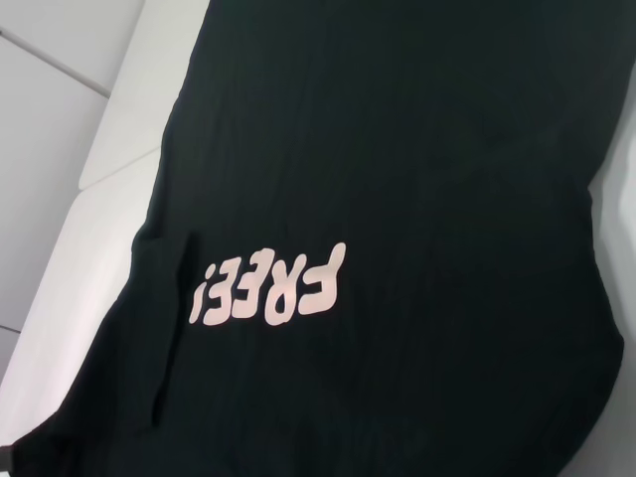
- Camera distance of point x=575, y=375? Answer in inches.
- 9 in
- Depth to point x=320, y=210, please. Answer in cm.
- 41 cm
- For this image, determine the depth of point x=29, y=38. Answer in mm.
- 895 mm
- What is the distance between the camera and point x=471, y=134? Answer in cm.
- 33 cm
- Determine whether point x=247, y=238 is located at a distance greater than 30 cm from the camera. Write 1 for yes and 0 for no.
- 1
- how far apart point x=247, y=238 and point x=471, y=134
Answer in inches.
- 8 in
